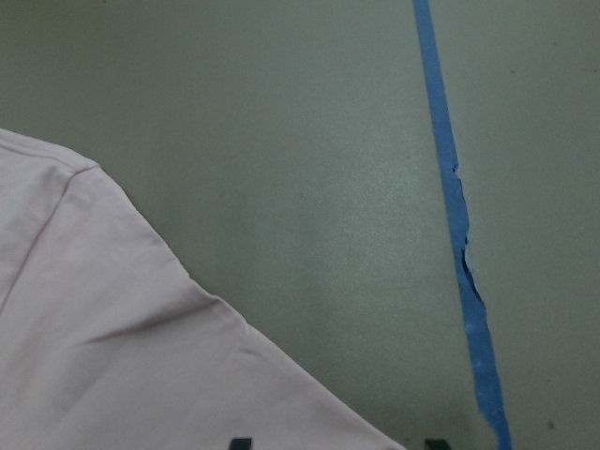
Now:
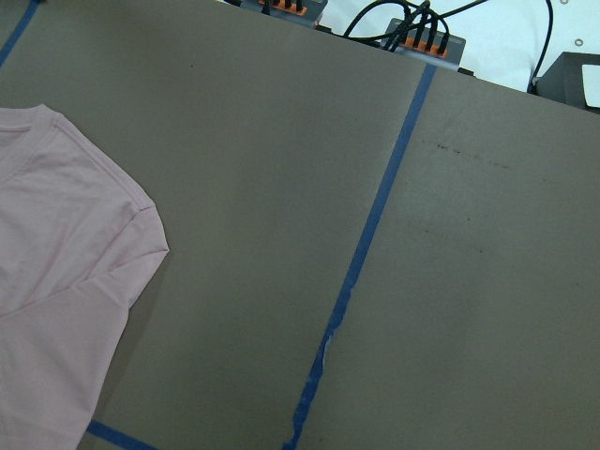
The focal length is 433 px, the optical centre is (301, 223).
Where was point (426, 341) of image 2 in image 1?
out of view
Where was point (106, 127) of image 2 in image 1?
out of view
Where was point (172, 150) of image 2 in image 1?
[106, 91]
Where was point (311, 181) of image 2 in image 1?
[327, 65]
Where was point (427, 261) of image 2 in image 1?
[539, 103]
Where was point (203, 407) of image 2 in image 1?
out of view
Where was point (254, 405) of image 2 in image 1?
[396, 412]
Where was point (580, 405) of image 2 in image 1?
out of view
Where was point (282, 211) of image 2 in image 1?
[303, 111]
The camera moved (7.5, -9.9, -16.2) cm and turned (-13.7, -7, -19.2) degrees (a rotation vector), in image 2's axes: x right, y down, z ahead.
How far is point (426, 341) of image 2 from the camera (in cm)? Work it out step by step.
Match in image 1: out of view, so can't triangulate
Depth ≈ 34.8 cm
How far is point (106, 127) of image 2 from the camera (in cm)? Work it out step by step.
Match in image 1: out of view, so can't triangulate
Depth ≈ 40.9 cm
